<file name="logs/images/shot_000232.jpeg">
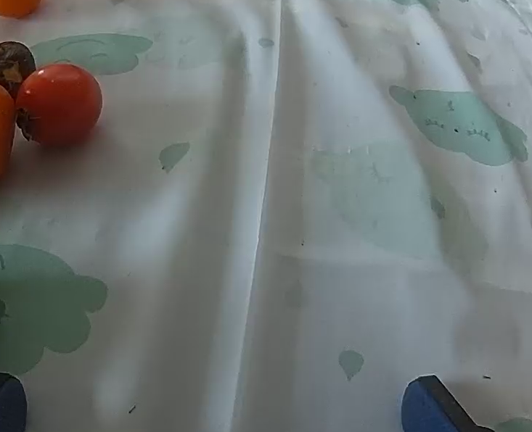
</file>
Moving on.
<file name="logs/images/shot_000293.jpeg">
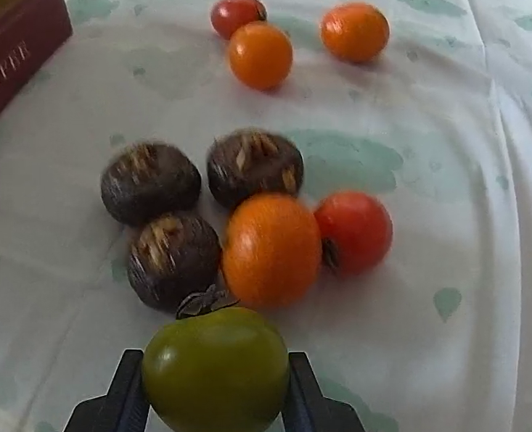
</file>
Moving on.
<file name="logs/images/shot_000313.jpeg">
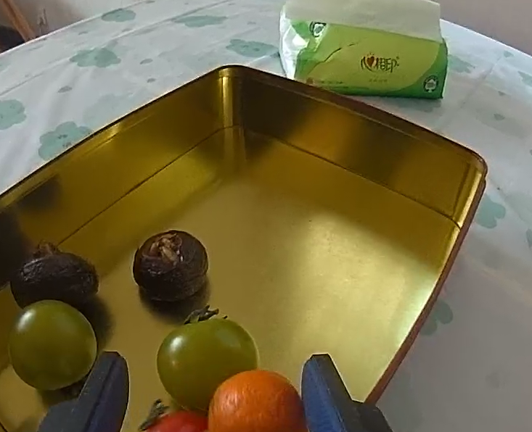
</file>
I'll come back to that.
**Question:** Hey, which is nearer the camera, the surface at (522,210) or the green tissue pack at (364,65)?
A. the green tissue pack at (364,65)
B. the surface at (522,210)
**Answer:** B

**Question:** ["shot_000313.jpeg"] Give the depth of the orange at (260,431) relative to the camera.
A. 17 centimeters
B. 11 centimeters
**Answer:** B

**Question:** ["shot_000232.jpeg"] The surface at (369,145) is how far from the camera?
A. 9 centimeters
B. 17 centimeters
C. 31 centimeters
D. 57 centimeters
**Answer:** B

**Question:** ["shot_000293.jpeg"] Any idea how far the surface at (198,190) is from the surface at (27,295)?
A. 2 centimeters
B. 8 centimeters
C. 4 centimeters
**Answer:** B

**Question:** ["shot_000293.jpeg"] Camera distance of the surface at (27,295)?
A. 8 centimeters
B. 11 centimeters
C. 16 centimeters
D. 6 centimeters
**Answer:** C

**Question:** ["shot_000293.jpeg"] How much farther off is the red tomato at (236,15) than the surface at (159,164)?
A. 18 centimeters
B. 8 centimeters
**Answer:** B

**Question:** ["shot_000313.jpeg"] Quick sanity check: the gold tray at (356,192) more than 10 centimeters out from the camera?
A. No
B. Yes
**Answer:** B

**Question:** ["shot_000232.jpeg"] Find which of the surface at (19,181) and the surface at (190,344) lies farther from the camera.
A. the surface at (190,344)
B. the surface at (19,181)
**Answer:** B

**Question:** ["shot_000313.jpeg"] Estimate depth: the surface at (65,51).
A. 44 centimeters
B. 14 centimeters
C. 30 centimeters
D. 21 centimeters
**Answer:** A

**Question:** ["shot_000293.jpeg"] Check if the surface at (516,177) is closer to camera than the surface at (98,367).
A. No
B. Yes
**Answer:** A

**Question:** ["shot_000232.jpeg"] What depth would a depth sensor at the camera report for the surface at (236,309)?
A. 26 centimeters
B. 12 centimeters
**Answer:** B

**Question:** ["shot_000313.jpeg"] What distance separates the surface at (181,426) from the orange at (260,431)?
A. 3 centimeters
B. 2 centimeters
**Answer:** A

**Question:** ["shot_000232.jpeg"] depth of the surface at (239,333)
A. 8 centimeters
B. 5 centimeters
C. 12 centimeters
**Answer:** C

